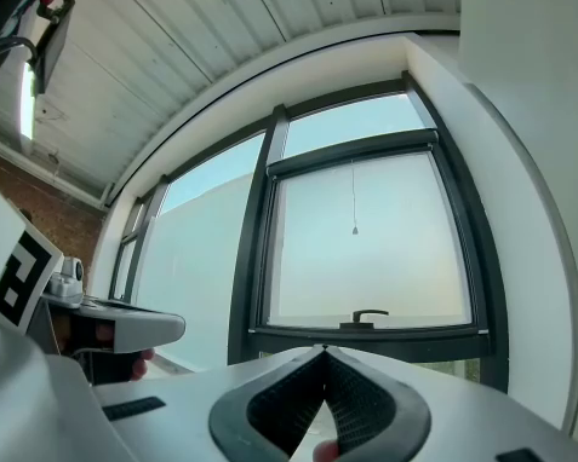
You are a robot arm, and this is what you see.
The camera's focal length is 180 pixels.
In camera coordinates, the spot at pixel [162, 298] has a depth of 1.2 meters.
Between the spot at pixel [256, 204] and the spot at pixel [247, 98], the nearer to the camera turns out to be the spot at pixel [256, 204].
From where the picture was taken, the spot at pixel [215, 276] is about 1.0 meters away.
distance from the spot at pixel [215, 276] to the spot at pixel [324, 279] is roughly 0.6 meters
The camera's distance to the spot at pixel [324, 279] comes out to 0.7 meters.
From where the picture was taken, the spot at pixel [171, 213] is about 1.7 meters away.
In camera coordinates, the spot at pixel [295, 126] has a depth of 1.3 meters.
